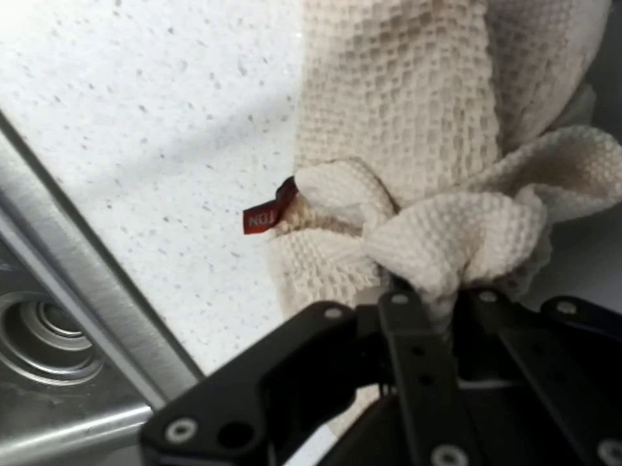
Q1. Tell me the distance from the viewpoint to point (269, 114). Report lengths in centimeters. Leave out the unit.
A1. 20.4

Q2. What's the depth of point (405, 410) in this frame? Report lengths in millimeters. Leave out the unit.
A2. 79

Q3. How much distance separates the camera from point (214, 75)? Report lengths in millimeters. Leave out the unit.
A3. 197

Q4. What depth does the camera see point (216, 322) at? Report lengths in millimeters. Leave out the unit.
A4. 265

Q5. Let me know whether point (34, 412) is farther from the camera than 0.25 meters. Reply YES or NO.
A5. YES

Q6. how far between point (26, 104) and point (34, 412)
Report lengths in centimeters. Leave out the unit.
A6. 42.2

